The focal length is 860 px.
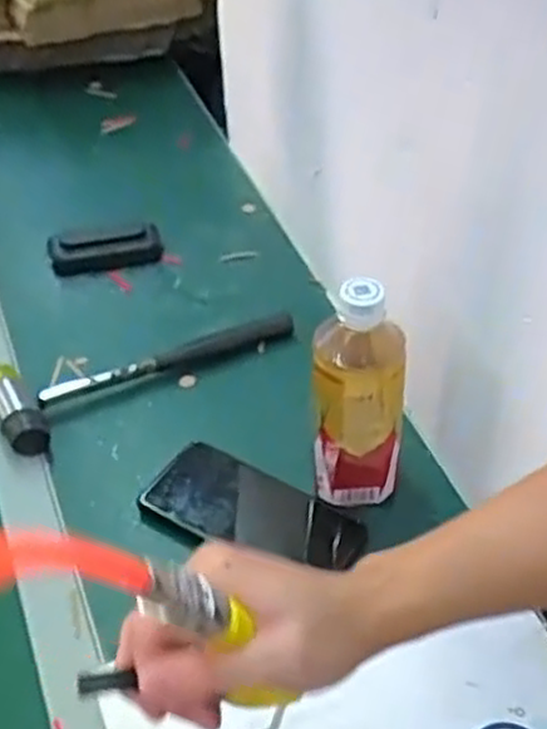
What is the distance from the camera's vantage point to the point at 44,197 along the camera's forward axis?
37.78 inches

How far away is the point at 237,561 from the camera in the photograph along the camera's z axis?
0.379 metres

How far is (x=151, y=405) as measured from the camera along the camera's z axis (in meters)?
0.757

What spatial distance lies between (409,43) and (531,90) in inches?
6.61

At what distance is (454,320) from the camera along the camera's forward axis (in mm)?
655

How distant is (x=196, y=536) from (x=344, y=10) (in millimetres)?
420

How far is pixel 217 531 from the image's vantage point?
641mm

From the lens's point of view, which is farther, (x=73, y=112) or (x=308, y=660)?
(x=73, y=112)

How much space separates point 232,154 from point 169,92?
0.144 metres

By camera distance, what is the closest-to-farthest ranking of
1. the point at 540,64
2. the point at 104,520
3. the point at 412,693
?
the point at 540,64
the point at 412,693
the point at 104,520

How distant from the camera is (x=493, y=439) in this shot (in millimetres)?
713

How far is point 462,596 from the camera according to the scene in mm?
403

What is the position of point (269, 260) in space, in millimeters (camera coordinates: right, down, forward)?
(-3, -103, 903)

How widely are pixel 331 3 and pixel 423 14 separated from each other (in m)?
0.169

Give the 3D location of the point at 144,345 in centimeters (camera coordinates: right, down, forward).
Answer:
(-11.9, -1.4, 82.9)

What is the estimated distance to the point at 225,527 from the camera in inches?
25.24

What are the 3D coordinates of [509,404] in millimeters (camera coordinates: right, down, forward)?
(193, 33, 691)

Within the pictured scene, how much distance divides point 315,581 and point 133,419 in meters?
0.387

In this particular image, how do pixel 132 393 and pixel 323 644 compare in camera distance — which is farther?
pixel 132 393

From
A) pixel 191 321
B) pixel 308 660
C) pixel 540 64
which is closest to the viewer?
pixel 308 660

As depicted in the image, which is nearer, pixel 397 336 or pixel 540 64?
pixel 540 64

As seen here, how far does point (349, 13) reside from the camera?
2.291ft

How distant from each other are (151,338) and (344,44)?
0.308 m
